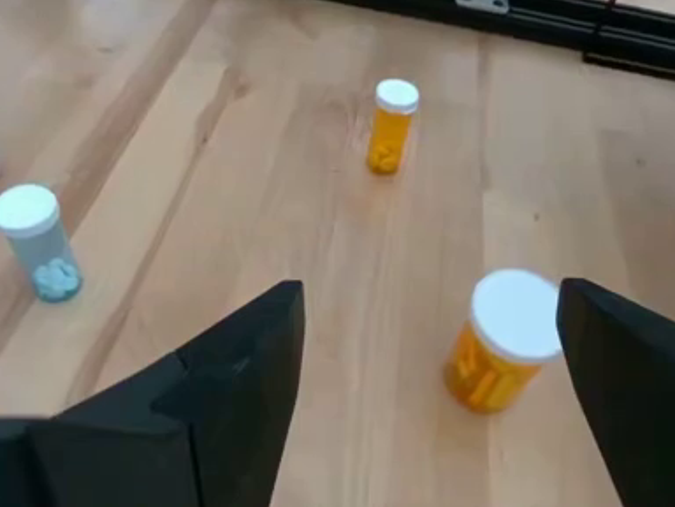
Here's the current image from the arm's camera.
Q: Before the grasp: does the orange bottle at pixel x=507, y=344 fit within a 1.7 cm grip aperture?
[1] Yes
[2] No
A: 2
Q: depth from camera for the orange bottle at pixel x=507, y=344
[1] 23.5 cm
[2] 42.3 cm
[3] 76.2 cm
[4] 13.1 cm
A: 1
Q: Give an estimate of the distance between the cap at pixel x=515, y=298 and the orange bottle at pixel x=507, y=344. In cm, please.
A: 2.3 cm
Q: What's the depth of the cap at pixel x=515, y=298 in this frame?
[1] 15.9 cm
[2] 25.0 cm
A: 2
